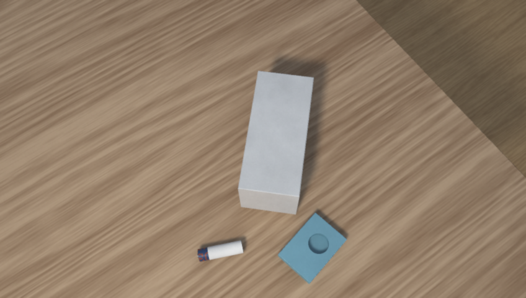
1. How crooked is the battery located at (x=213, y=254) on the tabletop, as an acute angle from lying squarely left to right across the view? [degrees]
11
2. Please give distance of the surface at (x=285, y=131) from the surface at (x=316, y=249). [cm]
14
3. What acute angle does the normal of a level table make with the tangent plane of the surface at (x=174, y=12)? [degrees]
90
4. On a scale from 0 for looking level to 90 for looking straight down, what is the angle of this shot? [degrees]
68
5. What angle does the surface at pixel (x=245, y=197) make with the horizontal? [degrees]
90
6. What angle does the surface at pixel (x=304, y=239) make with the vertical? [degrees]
90
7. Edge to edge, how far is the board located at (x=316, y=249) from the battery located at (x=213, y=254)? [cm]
4
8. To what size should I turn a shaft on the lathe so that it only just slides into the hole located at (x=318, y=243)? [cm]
2
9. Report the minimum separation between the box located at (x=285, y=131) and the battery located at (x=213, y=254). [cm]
4
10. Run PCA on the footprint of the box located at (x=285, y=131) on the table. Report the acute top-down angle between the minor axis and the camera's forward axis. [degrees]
82
